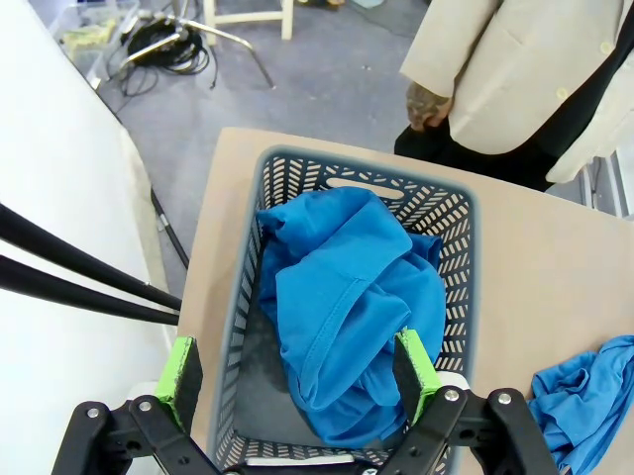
### what depth is pixel (x=385, y=230) at
(Unit: mm)
334mm

### Give the 3D distance separating pixel (x=385, y=230) and pixel (x=63, y=31). (Unit: mm)
2107mm

### what is distance of pixel (x=148, y=248) to the camera
(Unit: mm)
1215mm

